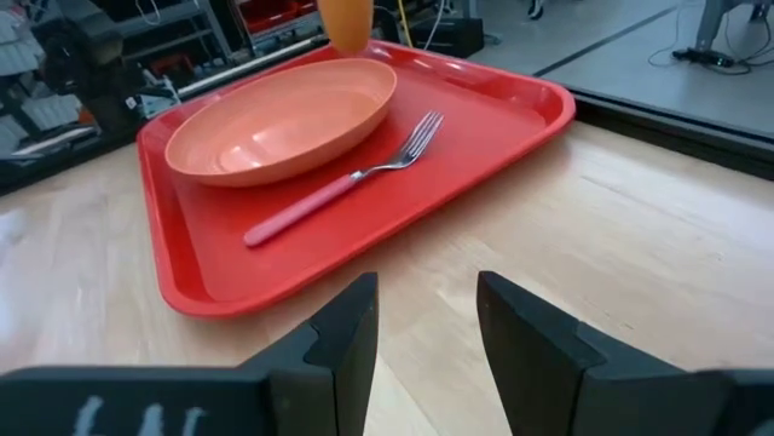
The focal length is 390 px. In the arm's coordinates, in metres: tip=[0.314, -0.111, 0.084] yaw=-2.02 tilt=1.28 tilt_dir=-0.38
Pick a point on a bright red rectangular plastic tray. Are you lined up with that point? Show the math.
Bright red rectangular plastic tray: at (485, 133)
Where the gripper would land, going straight down: below the picture
Gap right in the picture ~ 0.057 m
Gap up in the picture ~ 0.246 m
Picture right, in the arm's axes = (cos(yaw), sin(yaw)) = (cos(-2.02), sin(-2.02)) = (-0.434, -0.901)
Picture up, in the arm's axes = (-sin(yaw), cos(yaw)) = (0.901, -0.434)
Move = gap right * picture right + gap up * picture up = 0.057 * (-0.434, -0.901) + 0.246 * (0.901, -0.434) = (0.197, -0.158) m
Goal = tip + move = (0.314, -0.111) + (0.197, -0.158) = (0.511, -0.269) m
Length of the move = sqrt(0.197**2 + (-0.158)**2) = 0.253 m
Lined up (within 0.02 m)? 0.253 >= 0.02, so no
